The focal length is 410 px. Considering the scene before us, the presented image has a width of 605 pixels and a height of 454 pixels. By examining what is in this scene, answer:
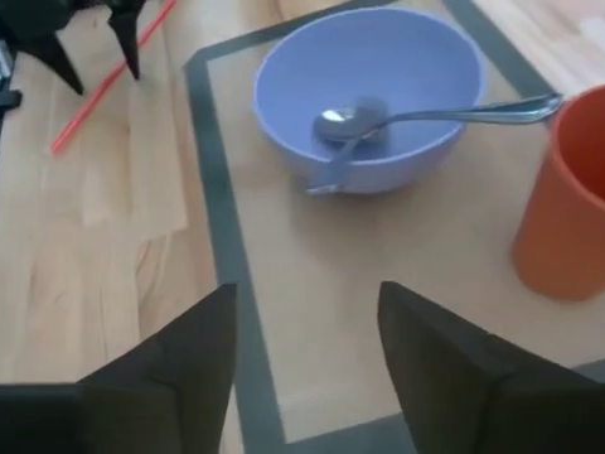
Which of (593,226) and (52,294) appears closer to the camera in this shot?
(593,226)

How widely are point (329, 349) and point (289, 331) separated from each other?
29 millimetres

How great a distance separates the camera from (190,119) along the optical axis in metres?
0.388

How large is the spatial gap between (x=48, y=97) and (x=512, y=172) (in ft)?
1.550

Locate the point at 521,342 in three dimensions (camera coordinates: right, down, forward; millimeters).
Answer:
(128, 68, 247)

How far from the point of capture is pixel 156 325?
0.283 meters

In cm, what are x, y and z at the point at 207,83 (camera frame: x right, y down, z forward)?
(-9.7, -14.5, 41.1)

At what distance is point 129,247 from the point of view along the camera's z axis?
0.322 metres

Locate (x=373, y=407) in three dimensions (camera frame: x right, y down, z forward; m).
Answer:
(0.041, 0.105, 0.239)

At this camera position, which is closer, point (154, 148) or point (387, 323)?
point (387, 323)

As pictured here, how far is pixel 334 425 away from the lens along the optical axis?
0.776 ft

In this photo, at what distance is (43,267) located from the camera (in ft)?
1.063

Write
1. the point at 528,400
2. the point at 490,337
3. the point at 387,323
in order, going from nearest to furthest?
the point at 528,400, the point at 490,337, the point at 387,323

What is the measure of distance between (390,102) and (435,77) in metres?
0.044

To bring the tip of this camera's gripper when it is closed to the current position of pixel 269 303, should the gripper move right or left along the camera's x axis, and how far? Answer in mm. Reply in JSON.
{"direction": "left", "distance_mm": 26}

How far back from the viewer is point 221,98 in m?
0.397

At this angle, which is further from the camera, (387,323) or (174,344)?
(387,323)

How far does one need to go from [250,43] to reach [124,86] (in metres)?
0.144

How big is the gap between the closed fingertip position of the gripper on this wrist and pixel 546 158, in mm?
145

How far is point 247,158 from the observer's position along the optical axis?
35.2 centimetres

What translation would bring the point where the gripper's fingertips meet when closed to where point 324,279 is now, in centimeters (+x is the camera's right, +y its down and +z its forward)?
(1.2, 1.7, 17.5)

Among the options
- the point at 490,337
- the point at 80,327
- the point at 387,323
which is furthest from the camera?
the point at 80,327

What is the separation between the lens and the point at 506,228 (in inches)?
11.25

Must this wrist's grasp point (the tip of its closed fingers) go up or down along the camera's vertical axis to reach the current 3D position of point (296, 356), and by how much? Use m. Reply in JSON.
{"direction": "down", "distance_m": 0.063}

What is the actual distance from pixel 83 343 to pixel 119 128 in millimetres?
217

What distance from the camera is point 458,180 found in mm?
311

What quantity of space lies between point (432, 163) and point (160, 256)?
208 millimetres
